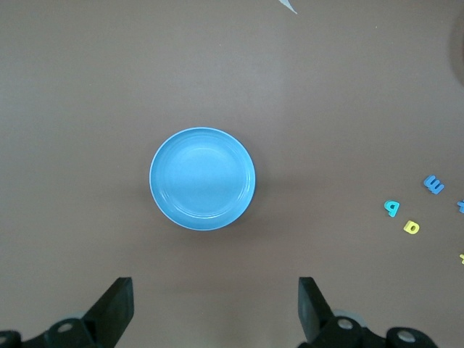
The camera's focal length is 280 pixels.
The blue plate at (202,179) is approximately 7.8in in width.
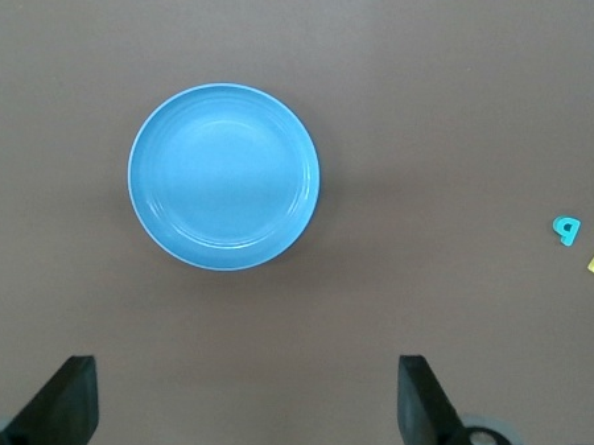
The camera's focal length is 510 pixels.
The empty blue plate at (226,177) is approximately 7.7in in width.
